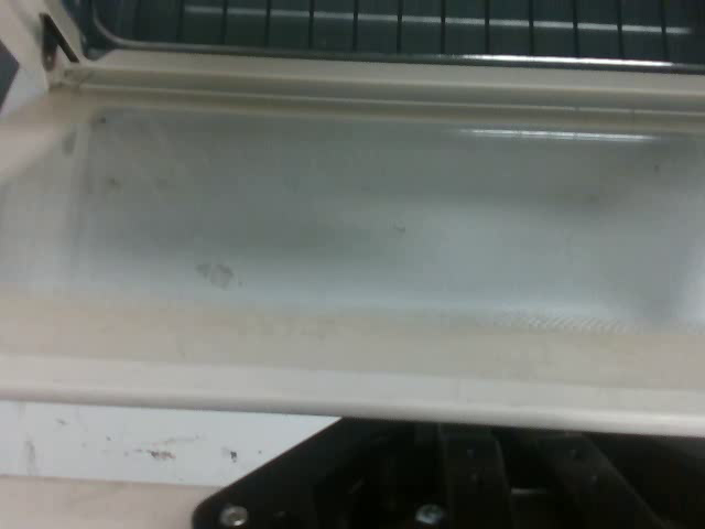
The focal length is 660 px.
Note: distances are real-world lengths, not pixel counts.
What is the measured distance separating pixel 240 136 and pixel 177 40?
61 mm

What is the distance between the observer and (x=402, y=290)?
0.35 metres

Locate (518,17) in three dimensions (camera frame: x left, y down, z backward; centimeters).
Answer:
(-9.4, -14.0, -38.2)

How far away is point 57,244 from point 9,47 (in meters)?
0.10

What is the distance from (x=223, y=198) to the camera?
371 millimetres

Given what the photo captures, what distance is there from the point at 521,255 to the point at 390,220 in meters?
0.07

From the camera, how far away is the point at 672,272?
1.155 feet

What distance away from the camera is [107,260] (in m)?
0.36

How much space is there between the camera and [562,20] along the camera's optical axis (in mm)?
381

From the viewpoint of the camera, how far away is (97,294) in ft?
1.17

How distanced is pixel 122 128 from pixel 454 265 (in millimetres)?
204

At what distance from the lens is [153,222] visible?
0.37 metres

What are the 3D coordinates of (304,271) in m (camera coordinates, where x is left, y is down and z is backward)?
(0.026, 0.004, -0.357)

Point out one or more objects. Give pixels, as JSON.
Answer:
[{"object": "glass oven door", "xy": [354, 243]}]

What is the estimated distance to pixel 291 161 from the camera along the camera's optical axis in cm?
37.6
